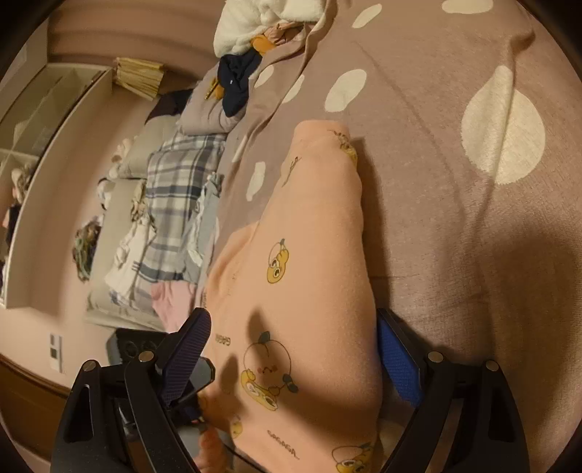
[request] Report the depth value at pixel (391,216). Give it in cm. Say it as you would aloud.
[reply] eleven centimetres
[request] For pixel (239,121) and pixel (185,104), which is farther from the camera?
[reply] pixel (185,104)
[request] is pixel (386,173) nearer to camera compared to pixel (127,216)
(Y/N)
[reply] Y
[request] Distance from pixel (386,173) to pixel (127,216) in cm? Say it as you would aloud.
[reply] ninety-five centimetres
